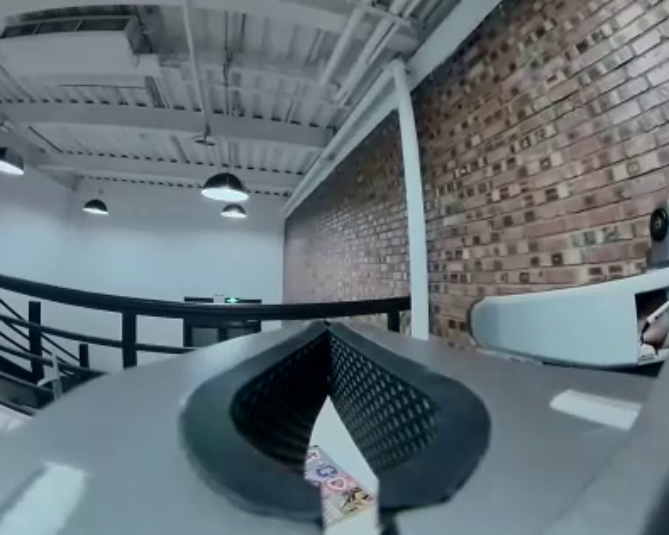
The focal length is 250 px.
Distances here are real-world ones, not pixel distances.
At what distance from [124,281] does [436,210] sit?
20.185 feet

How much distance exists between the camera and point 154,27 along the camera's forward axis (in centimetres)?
117.7

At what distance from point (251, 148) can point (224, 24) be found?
236.0 centimetres

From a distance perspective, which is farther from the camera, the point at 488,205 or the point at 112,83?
the point at 112,83

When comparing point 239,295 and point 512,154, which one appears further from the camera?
point 239,295

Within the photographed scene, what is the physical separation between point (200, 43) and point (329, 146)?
5.621 ft

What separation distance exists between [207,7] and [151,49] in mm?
950

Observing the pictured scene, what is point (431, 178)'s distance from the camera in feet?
4.61

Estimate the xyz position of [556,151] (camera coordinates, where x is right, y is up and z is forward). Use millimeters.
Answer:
(834, 377, 711)

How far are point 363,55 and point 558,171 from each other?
4.610 feet

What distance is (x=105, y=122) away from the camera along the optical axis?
6.839 feet

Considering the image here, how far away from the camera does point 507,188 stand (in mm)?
948

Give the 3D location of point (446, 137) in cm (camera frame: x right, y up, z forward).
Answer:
(64.2, 70.1, 124.7)

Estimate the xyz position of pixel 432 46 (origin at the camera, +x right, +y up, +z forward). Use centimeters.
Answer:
(66.0, 137.5, 118.8)

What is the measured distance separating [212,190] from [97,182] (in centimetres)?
459.1

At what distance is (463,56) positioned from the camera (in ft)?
3.27

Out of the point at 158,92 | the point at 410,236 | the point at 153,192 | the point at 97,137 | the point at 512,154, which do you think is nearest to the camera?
the point at 512,154

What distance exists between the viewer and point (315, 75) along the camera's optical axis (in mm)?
1848

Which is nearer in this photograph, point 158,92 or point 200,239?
point 158,92

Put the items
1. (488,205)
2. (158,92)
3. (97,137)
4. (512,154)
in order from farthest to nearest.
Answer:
(97,137) > (158,92) > (488,205) > (512,154)

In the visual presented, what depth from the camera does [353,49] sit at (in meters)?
1.63

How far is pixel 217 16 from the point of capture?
121.9 centimetres

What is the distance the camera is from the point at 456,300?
1.28m
